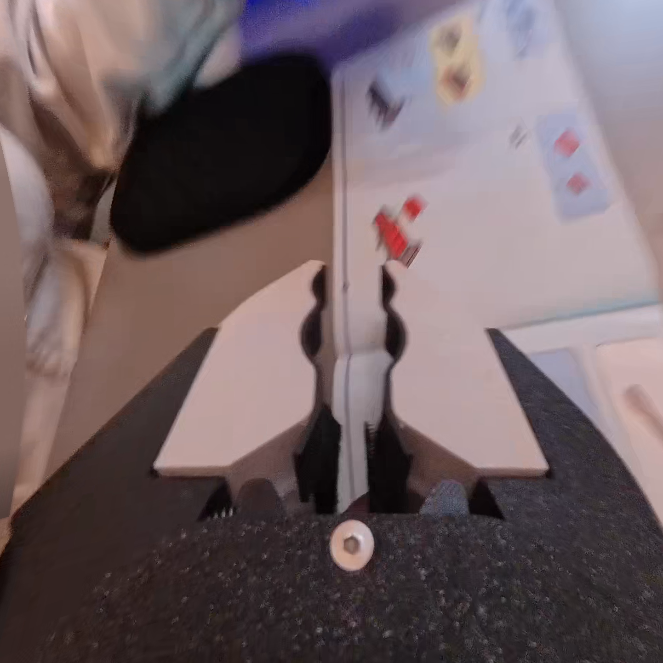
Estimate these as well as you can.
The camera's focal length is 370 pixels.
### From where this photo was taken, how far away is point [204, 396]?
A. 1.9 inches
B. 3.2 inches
B

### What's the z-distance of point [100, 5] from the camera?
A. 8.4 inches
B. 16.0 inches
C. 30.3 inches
A

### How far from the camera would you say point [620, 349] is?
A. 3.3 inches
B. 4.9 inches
B

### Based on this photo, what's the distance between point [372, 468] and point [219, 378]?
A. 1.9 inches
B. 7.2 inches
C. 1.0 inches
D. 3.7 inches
D

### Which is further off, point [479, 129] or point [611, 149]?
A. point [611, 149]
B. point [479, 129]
B

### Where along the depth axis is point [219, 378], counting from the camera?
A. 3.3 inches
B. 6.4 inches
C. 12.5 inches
A

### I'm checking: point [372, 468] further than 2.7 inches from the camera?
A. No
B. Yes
B

